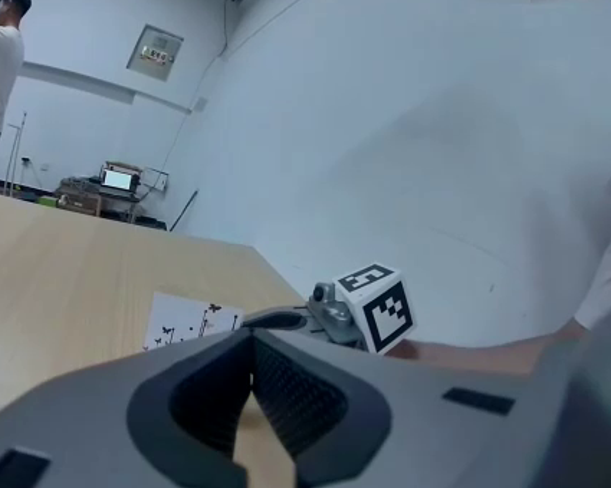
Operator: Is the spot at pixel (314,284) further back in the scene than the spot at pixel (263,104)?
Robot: no
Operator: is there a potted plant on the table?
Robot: no, there's no potted plant on it.
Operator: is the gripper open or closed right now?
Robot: it looks mostly closed
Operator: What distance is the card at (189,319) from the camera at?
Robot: approx. 0.184 m
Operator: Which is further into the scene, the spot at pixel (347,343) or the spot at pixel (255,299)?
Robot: the spot at pixel (255,299)
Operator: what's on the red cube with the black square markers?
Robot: the cube is white, not red
